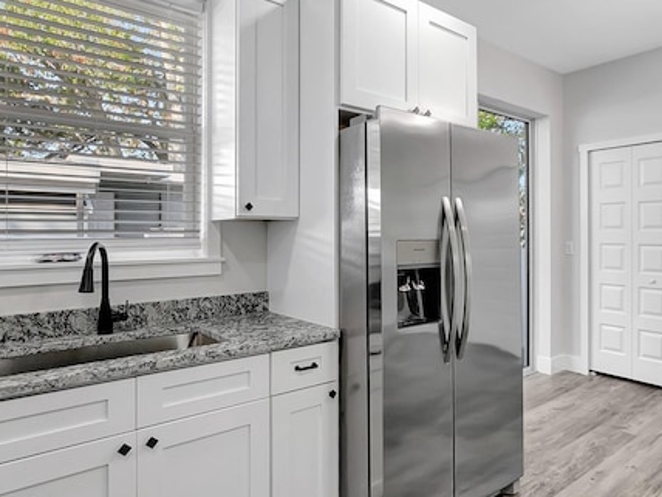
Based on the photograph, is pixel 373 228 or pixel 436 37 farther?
pixel 436 37

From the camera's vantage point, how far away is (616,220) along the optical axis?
4.13 meters

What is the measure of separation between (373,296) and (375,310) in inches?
2.2

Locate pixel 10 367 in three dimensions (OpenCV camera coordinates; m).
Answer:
(-1.09, 0.40, 1.77)

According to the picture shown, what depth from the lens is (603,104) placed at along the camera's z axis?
416cm

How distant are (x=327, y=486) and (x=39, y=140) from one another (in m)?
1.84

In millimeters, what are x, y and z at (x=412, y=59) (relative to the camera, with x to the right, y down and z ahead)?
(391, -905, 2267)

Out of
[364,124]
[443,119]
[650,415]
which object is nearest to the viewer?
[364,124]

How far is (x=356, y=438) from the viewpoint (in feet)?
6.72

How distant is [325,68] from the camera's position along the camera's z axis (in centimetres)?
207

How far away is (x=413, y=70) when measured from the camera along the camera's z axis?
2275mm

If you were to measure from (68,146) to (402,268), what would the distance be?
1.49m

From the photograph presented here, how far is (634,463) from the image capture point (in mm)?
2736

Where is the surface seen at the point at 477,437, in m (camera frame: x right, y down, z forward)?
(0.69, 0.88, 2.29)

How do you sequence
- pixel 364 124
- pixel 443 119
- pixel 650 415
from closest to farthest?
1. pixel 364 124
2. pixel 443 119
3. pixel 650 415

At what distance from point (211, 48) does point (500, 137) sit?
1480mm

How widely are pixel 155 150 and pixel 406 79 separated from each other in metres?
1.22

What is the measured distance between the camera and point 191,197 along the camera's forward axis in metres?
2.42

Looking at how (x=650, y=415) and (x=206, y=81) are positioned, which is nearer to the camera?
(x=206, y=81)

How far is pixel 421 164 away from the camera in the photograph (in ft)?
6.62

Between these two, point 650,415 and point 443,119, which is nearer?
point 443,119

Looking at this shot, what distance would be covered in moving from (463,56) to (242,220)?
1435 millimetres

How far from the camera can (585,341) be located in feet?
14.4
